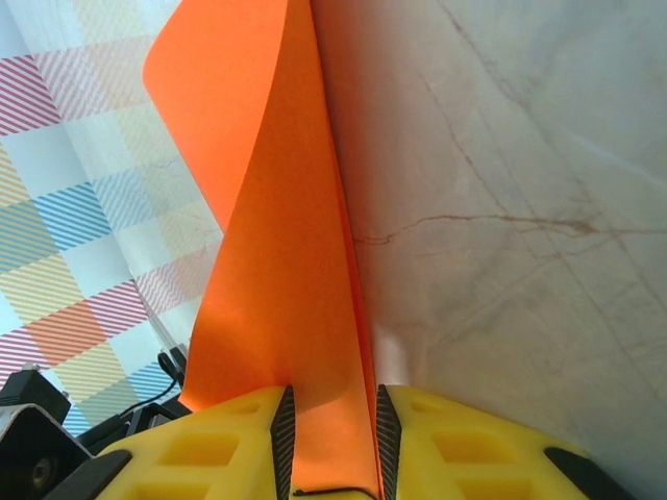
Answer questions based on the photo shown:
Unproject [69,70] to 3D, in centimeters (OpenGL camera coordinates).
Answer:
(-19.3, 13.5, -30.2)

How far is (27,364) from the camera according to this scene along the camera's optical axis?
2.071 ft

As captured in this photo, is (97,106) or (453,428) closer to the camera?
(453,428)

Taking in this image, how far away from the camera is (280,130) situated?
0.229 feet

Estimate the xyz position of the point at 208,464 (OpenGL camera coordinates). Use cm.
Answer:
(-2.1, -3.7, -7.1)

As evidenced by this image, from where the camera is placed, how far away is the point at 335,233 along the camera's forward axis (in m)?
0.079

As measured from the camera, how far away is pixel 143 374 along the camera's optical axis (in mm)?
760

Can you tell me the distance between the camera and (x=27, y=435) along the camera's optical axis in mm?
116

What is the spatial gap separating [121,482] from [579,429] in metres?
0.066

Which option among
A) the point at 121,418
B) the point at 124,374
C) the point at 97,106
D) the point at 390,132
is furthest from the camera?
the point at 124,374

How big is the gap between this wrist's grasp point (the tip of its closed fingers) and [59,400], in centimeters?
10.8

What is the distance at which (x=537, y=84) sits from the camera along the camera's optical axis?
0.045 m

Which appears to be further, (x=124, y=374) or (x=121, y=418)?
(x=124, y=374)

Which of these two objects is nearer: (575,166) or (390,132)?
(575,166)

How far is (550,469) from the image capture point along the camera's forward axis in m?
0.057

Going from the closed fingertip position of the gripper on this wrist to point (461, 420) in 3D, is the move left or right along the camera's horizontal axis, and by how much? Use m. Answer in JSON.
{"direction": "right", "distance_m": 0.022}

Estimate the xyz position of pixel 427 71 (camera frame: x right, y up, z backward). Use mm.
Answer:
(14, 25, -56)

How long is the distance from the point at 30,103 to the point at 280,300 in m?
0.645

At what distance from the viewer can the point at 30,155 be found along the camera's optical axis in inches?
22.23

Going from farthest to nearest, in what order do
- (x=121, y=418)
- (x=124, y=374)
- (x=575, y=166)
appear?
1. (x=124, y=374)
2. (x=121, y=418)
3. (x=575, y=166)

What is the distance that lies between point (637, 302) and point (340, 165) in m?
0.053

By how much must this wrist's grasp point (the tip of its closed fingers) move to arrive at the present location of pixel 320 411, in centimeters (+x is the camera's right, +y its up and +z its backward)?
(-0.4, -0.5, -1.0)

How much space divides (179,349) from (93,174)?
233 mm

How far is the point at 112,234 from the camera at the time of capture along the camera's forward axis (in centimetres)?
66.0

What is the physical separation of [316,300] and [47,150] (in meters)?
0.649

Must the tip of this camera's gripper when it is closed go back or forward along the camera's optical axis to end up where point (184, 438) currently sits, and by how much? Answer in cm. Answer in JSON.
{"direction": "back", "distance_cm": 2.4}
